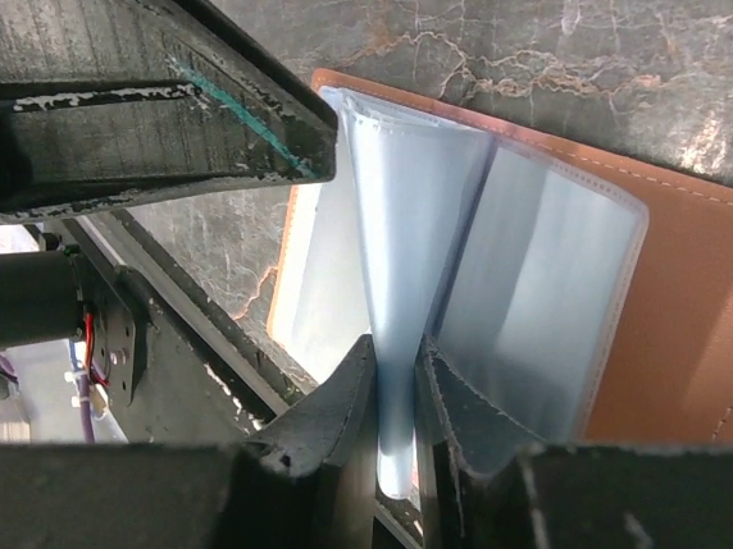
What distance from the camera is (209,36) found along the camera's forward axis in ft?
0.387

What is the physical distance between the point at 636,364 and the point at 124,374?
0.320m

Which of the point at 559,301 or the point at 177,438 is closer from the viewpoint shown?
the point at 559,301

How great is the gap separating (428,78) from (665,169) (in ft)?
0.239

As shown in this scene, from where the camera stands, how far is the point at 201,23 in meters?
0.119

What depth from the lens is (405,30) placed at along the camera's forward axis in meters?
0.163

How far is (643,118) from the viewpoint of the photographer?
0.114 metres

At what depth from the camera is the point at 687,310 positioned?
0.355 feet

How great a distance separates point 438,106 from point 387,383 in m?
0.079

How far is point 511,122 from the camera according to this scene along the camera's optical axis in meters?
0.138

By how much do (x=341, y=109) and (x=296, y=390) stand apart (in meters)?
0.120

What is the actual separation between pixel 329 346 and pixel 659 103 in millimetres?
130

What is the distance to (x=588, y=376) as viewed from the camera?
0.124 meters

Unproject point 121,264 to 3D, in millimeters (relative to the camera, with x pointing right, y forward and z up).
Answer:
(-157, 366, 7)

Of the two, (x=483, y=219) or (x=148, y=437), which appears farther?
(x=148, y=437)

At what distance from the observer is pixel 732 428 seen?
104mm

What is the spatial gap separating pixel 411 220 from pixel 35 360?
57.6 cm

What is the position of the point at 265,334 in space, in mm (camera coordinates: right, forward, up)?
(-42, 239, -26)

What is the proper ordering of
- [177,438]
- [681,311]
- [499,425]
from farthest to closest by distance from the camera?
[177,438], [681,311], [499,425]

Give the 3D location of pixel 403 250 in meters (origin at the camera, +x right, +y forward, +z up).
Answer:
(0.009, 0.134, 0.006)

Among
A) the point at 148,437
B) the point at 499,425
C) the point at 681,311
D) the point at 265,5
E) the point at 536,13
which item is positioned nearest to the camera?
the point at 499,425

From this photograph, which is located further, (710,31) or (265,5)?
(265,5)

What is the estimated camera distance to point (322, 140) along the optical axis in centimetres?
13.1
